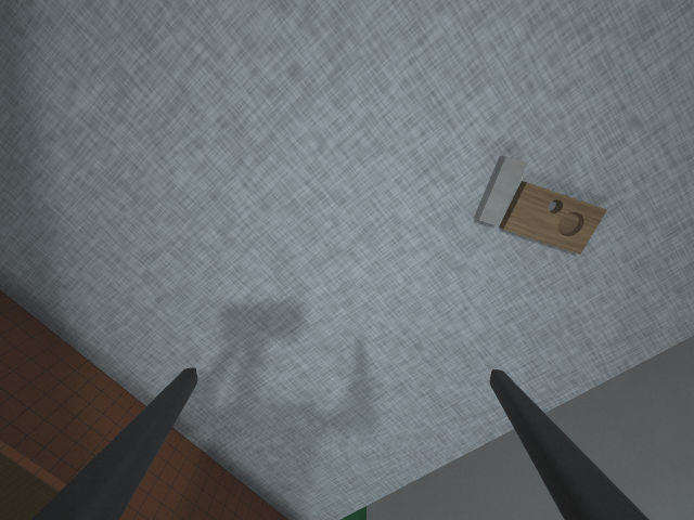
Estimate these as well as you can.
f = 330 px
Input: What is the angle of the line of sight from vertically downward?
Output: roughly 20 degrees
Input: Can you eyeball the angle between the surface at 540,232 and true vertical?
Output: roughly 90 degrees
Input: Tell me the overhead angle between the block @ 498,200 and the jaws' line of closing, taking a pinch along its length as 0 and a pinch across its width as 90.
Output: roughly 75 degrees
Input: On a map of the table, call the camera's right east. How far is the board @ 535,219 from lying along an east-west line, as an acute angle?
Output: roughly 18 degrees
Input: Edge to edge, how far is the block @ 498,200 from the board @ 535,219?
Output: roughly 1 cm
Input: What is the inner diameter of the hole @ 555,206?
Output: roughly 2 cm
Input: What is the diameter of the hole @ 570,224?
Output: roughly 3 cm
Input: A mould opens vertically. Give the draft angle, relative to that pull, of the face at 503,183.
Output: roughly 90 degrees
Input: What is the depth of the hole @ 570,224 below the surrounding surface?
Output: roughly 1 cm
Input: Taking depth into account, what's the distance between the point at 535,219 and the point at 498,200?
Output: roughly 6 cm
